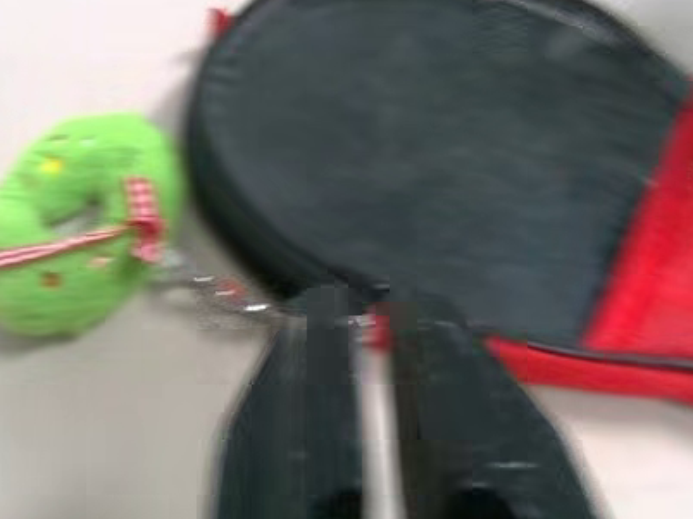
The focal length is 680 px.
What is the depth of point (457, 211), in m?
0.21
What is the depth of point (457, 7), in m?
0.27
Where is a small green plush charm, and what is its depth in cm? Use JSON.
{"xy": [43, 281], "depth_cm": 17.0}
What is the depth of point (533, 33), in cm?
26.0
